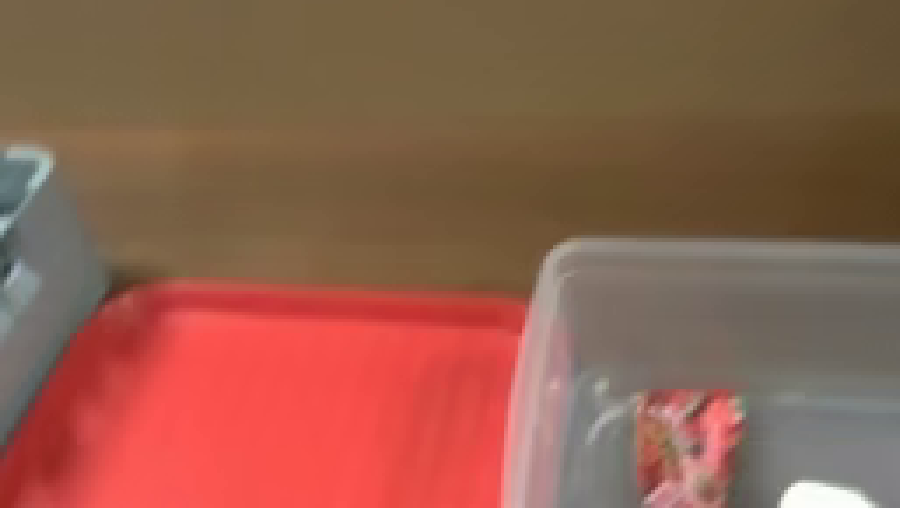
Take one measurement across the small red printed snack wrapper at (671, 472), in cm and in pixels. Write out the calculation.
Actual size ≈ 4.5 cm
Edge pixels: (635, 472), (730, 472)
Apparent size = 730 - 635 = 95 px
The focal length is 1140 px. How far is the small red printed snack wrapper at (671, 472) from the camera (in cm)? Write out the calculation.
Depth = focal length · actual size / apparent size = 1140 · 4.5 / 95 = 54.0 cm
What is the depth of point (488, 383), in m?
0.63
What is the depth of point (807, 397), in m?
0.59
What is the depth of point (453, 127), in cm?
84.9
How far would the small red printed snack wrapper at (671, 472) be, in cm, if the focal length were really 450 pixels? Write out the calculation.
Depth = focal length · actual size / apparent size = 450 · 4.5 / 95 = 21.3 cm
